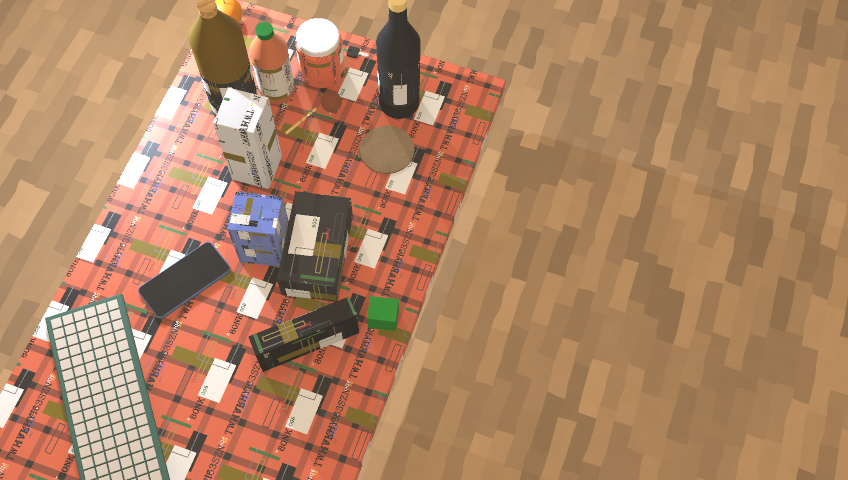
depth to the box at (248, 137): 1.60 meters
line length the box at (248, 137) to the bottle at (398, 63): 0.28 meters
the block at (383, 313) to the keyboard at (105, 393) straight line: 0.47 meters
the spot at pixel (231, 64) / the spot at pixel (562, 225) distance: 1.21 meters
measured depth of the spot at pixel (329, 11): 2.87 meters
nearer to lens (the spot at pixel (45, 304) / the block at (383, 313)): the block at (383, 313)
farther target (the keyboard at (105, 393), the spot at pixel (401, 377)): the spot at pixel (401, 377)
